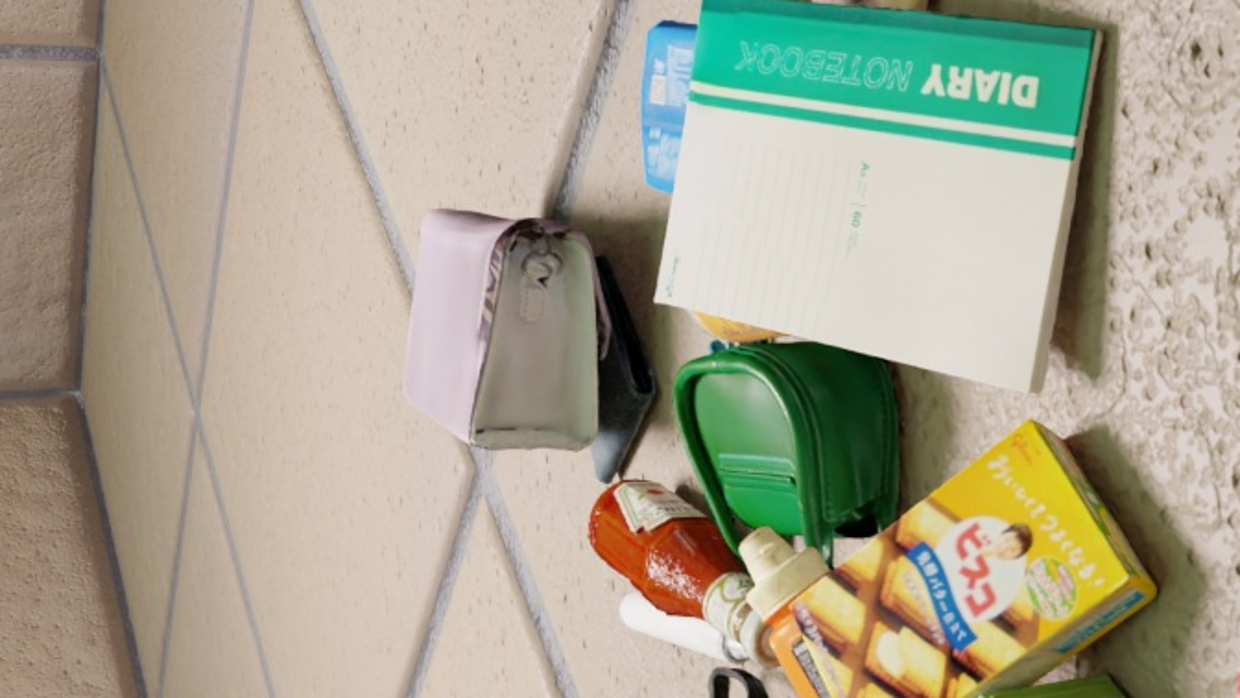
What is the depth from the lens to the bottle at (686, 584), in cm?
96.4
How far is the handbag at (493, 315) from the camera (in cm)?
110.5
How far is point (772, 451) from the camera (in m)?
0.82
